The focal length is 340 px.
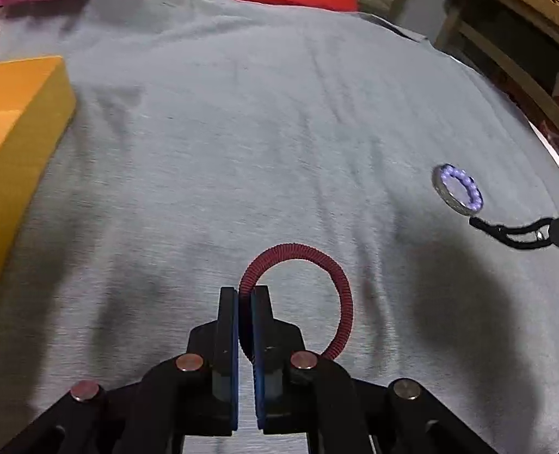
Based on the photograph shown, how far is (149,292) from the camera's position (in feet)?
0.634

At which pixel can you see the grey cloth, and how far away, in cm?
(266,120), 30.6 cm

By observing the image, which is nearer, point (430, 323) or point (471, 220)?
point (430, 323)

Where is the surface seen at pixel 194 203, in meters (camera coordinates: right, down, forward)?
(-0.062, -0.017, 0.239)

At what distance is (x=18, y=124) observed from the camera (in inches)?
6.90

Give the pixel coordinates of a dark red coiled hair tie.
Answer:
(339, 289)

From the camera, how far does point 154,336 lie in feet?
0.585

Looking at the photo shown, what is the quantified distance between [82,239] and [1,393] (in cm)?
12.3

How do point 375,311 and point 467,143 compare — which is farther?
point 467,143

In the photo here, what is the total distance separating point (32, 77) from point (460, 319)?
0.429 m

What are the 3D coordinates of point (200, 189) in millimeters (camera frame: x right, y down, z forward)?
(-60, -28, 247)

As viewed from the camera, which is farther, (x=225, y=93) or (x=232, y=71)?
(x=232, y=71)

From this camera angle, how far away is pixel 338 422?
0.181ft

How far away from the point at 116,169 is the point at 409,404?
257 mm

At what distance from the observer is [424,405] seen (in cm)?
5.9

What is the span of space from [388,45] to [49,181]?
57.5 centimetres

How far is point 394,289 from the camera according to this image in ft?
0.743

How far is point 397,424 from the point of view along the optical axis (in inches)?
2.21

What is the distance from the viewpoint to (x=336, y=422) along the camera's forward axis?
55 millimetres
